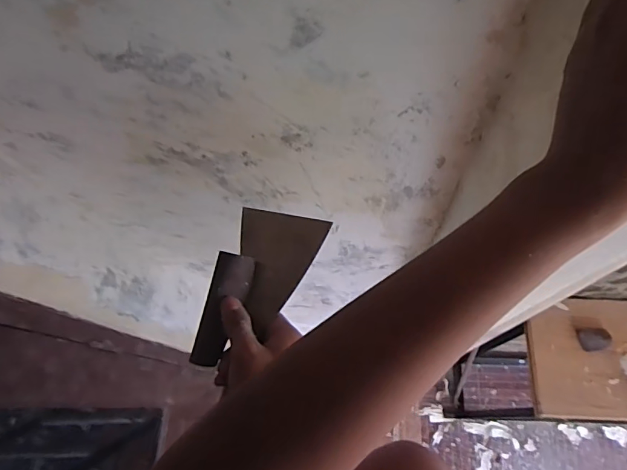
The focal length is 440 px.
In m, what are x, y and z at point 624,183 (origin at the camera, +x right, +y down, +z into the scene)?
(0.139, -0.023, 0.191)

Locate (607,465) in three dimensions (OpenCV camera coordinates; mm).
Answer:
(1419, 1113, 2070)

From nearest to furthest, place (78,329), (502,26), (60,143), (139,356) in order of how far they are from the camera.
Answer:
1. (502,26)
2. (60,143)
3. (78,329)
4. (139,356)

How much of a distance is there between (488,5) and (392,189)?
1.173ft

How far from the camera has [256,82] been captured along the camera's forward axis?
489 millimetres

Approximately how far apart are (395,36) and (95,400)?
2.912 feet

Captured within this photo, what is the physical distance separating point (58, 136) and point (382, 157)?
1.458ft

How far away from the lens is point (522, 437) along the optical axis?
2.132m

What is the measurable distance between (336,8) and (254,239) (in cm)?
22.1

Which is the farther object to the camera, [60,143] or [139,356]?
[139,356]

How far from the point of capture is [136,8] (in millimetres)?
406

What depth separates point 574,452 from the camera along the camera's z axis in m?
2.098

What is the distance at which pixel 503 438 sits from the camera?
213.4 cm

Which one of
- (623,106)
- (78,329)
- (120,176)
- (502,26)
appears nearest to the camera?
(623,106)

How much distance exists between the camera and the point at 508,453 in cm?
211.1

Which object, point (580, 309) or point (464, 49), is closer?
point (464, 49)

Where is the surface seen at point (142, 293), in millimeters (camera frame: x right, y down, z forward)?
(-415, 143, 1100)

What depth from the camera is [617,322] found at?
3.765 feet

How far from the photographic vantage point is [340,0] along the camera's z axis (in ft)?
1.255

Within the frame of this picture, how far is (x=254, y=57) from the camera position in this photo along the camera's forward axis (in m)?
0.454

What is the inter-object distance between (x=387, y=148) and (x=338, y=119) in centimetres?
8.9

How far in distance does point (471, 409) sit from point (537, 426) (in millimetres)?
317

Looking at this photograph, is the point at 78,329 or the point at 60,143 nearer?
the point at 60,143
